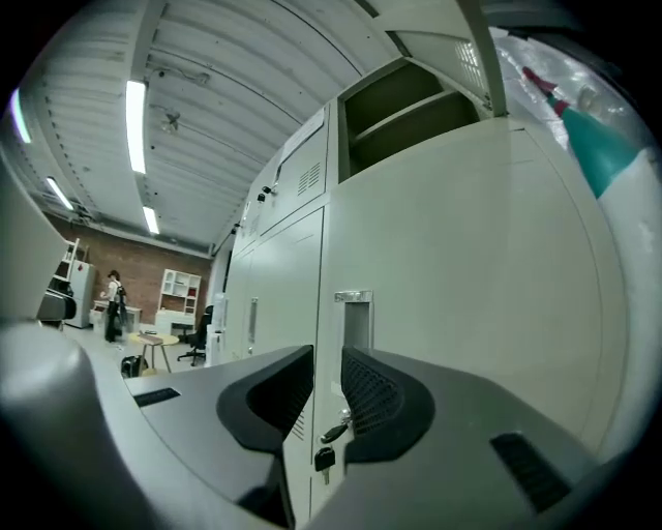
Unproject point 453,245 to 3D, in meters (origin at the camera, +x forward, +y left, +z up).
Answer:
(0.109, -0.104, 0.019)

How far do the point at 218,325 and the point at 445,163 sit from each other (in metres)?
2.084

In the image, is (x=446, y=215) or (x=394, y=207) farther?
(x=394, y=207)

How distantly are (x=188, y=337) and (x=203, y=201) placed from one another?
2.528 meters

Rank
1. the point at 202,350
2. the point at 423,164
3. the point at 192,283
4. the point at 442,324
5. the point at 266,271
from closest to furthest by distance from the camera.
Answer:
1. the point at 442,324
2. the point at 423,164
3. the point at 266,271
4. the point at 202,350
5. the point at 192,283

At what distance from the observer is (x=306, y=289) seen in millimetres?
225

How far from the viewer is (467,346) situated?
0.086 m

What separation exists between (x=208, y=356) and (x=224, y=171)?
236.5 cm

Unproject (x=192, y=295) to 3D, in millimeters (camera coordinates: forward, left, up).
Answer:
(3454, 3692, -717)

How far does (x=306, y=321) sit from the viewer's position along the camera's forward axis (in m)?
0.209

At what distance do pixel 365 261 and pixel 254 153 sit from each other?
85.11 inches

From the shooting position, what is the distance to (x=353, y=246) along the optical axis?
18.3 centimetres

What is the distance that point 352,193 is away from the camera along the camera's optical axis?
0.205 meters

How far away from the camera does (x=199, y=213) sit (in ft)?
8.385

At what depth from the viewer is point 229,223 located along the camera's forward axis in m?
3.020

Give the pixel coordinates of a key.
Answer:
(332,434)

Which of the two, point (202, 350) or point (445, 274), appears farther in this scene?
point (202, 350)

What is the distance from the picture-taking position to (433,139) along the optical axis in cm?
13.2
